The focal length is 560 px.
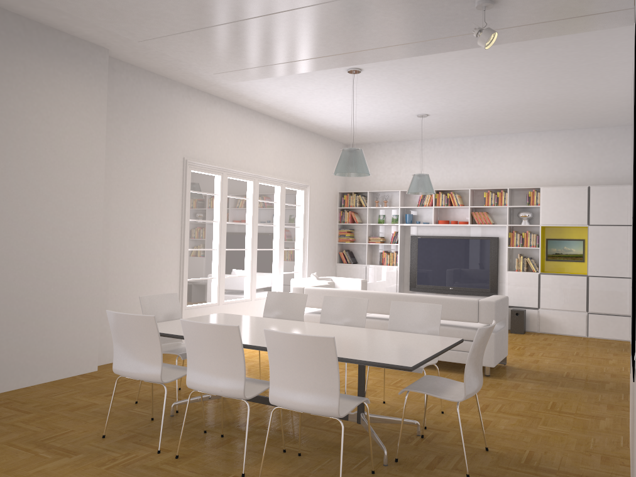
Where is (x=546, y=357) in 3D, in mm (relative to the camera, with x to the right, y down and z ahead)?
(3022, 1570, 7402)

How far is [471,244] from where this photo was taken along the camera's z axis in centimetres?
1025

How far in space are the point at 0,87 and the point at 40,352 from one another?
2.52 metres

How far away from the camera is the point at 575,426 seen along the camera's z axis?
15.0 ft

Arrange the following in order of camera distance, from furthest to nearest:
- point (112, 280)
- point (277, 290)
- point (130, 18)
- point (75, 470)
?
point (277, 290), point (112, 280), point (130, 18), point (75, 470)

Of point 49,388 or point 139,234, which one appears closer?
point 49,388

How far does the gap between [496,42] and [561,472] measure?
3.62 m

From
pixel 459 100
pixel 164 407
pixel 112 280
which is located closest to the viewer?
pixel 164 407

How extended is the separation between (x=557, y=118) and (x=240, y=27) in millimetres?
5952

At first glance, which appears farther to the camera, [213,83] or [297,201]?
[297,201]

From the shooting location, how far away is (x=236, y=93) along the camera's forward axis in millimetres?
7799

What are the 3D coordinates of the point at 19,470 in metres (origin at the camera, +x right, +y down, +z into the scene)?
(-1.83, 1.43, 3.46)

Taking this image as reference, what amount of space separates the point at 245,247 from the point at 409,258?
3660mm

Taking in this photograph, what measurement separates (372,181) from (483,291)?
312cm

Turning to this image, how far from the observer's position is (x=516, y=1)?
4217 mm

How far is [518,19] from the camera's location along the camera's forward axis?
15.0 feet

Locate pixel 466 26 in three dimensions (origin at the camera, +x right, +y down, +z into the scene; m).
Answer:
(1.27, -1.81, 4.73)

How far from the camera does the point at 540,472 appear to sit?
3631 mm

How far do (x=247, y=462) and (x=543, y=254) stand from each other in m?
7.58

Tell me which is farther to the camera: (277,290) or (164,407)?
(277,290)

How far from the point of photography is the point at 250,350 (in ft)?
24.0

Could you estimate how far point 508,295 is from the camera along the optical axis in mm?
9711

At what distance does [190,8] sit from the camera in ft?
14.8
